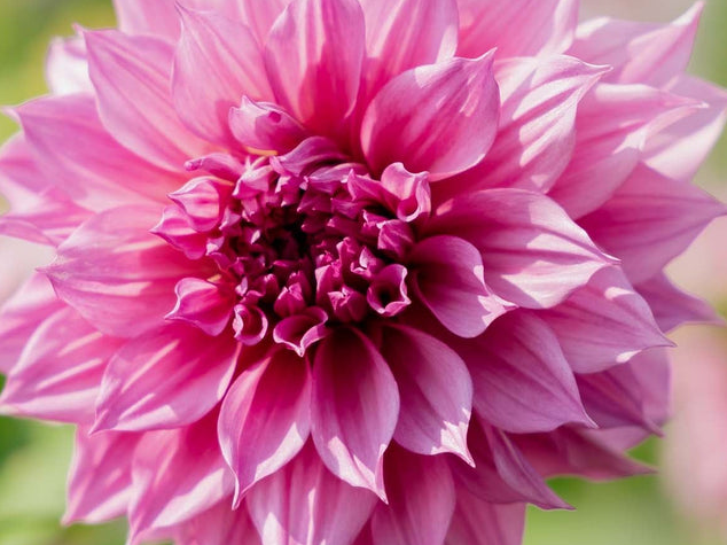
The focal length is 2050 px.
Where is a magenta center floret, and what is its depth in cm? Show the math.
Location: (295, 242)
Edge pixels: (162, 235), (427, 210)
Span in pixels = √((427 - 162)² + (235 - 210)²) = 266 px
Real span ≈ 5.1 cm
Distance from the camera = focal length · real span / span in pixels = 2050 · 5.1 / 266 = 39.3 cm
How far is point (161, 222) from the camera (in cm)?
38.1
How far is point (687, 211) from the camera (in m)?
0.376
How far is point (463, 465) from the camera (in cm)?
37.1
